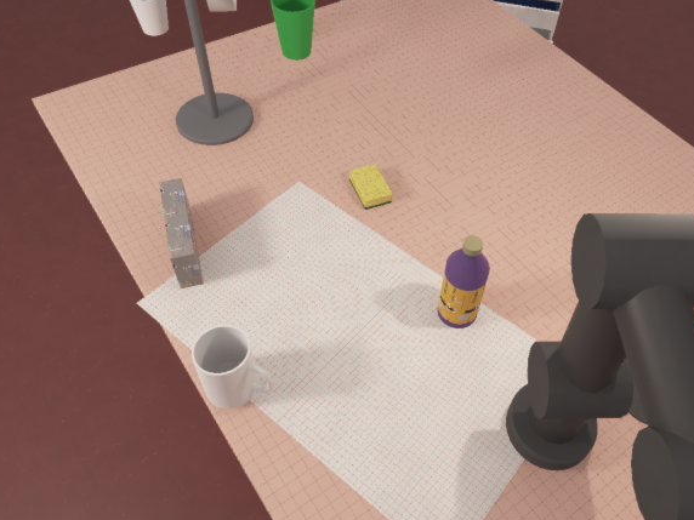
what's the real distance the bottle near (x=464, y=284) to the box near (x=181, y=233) Straight line: 1.6 ft.
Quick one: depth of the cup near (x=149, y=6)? Depth: 4.0 ft.
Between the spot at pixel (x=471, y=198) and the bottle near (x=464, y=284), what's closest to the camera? That would be the bottle near (x=464, y=284).
